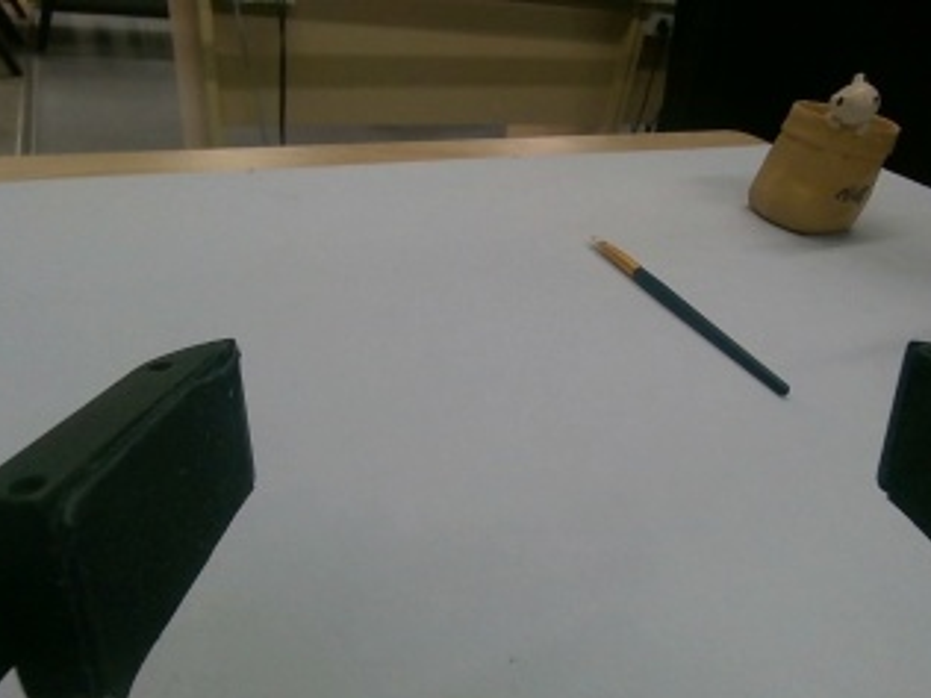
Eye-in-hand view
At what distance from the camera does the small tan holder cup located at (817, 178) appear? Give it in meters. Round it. 0.43
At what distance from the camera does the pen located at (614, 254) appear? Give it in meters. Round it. 0.37
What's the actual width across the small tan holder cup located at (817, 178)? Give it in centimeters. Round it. 7
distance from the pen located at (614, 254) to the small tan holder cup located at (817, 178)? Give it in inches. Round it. 7
